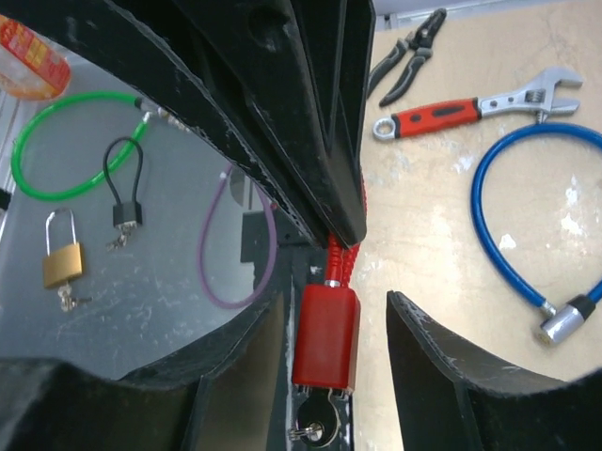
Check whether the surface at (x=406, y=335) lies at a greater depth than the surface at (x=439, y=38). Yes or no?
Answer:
no
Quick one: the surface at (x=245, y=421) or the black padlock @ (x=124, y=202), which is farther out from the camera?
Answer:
black padlock @ (x=124, y=202)
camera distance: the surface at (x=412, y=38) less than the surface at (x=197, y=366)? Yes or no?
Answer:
no
